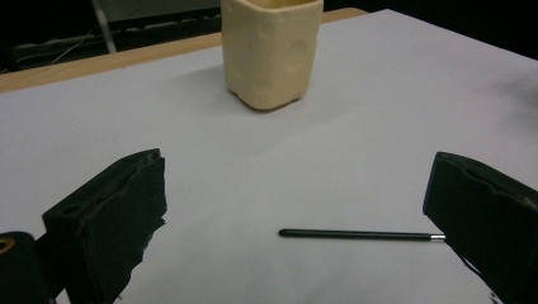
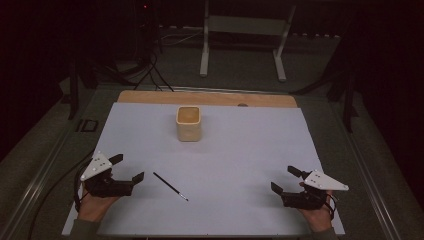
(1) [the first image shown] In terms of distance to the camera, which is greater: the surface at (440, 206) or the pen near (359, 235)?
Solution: The pen near (359, 235)
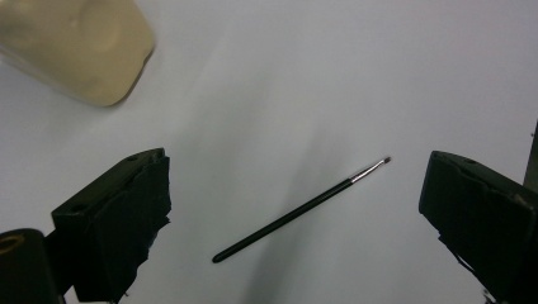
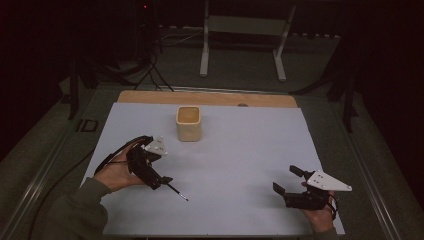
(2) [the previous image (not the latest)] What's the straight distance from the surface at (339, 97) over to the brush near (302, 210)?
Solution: 97 mm
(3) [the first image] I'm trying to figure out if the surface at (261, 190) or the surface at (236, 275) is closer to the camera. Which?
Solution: The surface at (236, 275)
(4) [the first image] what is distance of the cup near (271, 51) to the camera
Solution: 259 mm
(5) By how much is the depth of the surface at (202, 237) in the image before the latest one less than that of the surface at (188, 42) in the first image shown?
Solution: 288 mm
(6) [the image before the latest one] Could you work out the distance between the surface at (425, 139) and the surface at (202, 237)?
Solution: 185 mm
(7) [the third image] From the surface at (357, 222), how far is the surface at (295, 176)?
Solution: 56 mm
